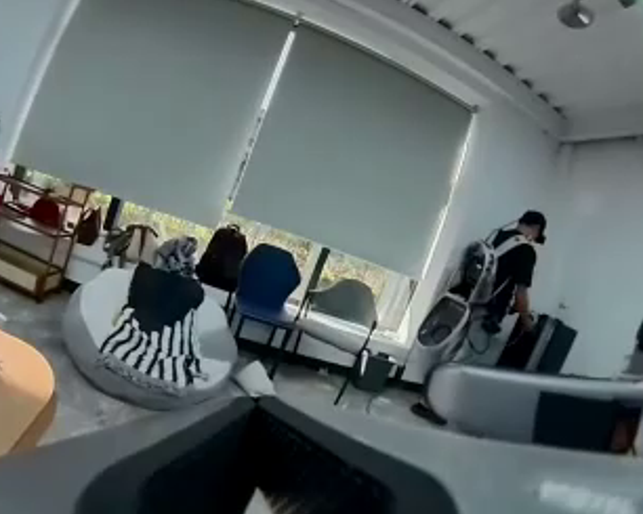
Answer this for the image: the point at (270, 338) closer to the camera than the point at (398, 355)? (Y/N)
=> Y
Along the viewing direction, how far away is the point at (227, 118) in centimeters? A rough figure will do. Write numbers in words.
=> Two hundred six centimetres
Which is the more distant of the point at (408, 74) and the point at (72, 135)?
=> The point at (408, 74)
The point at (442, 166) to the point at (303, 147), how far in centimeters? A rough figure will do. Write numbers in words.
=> One hundred twenty-five centimetres
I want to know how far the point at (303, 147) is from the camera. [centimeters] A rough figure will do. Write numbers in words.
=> Two hundred twenty-eight centimetres
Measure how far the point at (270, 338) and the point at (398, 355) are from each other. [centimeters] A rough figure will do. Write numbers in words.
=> One hundred eight centimetres
